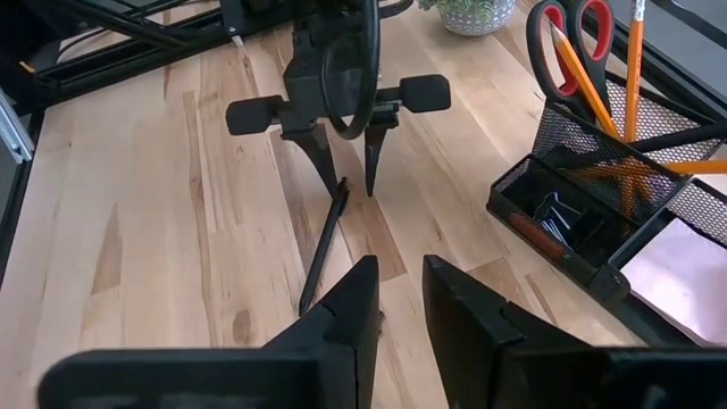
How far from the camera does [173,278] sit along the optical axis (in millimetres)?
354

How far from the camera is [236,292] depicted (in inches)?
13.24

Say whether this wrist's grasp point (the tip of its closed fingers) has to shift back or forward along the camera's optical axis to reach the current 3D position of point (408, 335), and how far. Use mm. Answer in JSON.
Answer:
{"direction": "forward", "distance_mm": 184}

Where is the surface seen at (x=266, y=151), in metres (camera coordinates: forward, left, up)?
(0.423, 0.120, 0.062)

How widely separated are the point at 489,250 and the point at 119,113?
514 millimetres

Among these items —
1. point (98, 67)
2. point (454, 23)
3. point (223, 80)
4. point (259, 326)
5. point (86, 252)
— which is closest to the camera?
point (259, 326)

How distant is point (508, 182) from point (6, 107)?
2.037 feet

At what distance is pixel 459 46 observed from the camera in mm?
465

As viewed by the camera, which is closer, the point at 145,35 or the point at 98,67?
the point at 145,35

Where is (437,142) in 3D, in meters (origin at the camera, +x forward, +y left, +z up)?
(0.390, -0.071, 0.066)

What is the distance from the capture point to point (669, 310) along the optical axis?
0.263m

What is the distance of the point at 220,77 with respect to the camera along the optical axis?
51.0 cm

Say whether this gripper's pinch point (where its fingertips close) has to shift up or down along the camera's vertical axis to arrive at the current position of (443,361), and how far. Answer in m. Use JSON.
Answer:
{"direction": "down", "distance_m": 0.018}

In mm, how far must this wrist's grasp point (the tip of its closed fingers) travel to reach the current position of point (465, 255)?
225

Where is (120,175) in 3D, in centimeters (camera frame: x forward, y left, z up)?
(44.1, 30.1, 3.6)

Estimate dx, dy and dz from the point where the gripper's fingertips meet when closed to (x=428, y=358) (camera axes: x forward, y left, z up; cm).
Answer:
(17.3, -3.4, -9.8)

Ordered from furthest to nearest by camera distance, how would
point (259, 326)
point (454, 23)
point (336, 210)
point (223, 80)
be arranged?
point (223, 80)
point (454, 23)
point (336, 210)
point (259, 326)

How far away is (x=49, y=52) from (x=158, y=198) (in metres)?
0.403

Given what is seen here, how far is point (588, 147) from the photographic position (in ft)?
0.885

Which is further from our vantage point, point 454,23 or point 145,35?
point 145,35

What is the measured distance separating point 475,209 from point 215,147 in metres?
0.308

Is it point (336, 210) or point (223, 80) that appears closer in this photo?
point (336, 210)

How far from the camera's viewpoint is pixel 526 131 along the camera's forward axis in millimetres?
380

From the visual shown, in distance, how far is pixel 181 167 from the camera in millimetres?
432

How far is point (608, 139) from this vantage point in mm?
251

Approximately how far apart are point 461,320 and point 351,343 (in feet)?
0.083

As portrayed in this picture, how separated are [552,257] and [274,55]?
439mm
